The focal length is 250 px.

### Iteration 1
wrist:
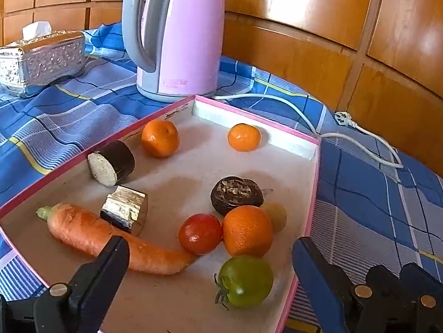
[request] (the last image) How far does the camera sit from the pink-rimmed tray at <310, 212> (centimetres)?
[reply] 18.7 cm

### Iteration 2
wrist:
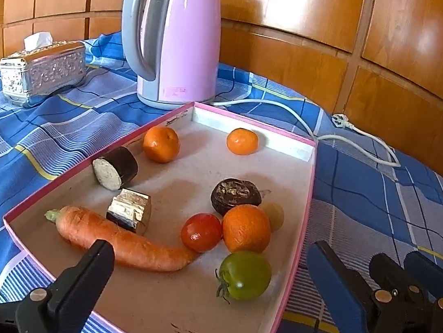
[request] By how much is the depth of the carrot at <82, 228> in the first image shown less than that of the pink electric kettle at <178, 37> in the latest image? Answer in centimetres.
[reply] 20.1 cm
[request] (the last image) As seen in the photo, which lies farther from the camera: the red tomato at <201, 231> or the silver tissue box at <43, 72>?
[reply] the silver tissue box
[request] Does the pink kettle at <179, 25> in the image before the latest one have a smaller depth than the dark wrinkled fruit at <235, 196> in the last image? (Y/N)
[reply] N
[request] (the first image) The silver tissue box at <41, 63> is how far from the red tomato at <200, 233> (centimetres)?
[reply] 42.9 cm
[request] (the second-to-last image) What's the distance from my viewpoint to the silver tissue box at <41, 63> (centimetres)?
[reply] 35.2 cm
